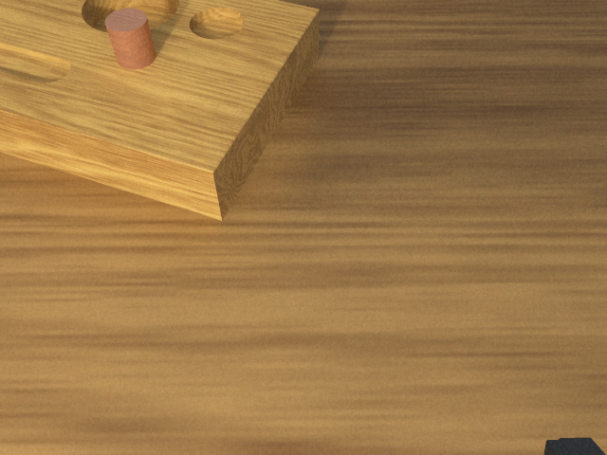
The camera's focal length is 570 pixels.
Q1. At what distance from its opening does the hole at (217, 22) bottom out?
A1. 0.7 cm

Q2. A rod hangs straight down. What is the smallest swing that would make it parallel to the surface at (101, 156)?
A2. 0°

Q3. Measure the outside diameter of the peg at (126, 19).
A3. 1.9 cm

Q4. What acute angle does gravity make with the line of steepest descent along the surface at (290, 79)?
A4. 0°

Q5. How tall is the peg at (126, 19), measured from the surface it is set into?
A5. 2.0 cm

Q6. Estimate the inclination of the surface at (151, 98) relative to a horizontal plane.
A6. 0°

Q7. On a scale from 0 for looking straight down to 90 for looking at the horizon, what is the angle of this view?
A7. 37°

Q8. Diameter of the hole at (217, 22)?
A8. 2.8 cm

